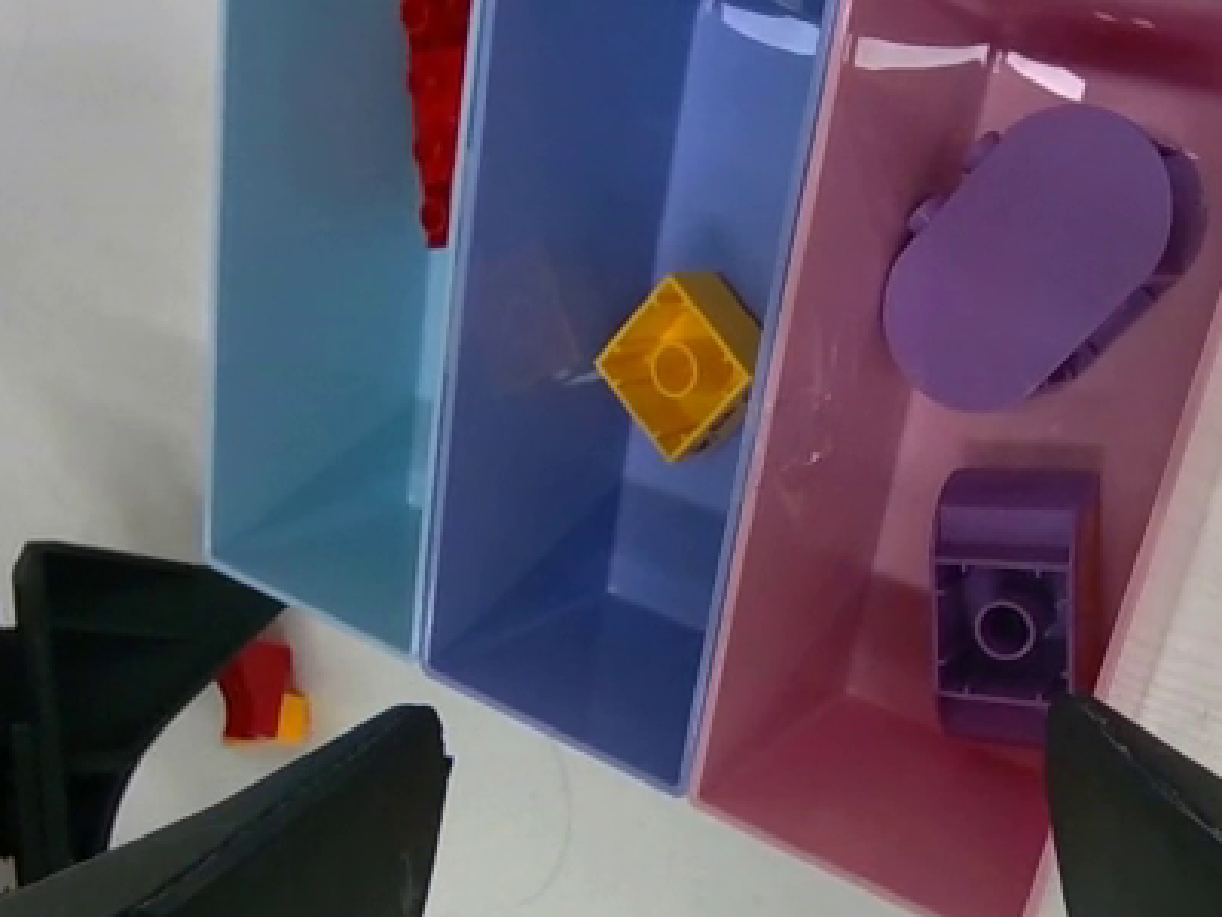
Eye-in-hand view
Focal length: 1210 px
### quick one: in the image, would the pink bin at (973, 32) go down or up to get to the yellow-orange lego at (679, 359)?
down

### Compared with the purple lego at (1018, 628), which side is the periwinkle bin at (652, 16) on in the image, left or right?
left

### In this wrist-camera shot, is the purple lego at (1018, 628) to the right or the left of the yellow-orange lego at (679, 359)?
right

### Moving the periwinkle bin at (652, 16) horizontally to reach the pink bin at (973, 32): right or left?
right

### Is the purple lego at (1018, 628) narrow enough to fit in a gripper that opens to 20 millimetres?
no

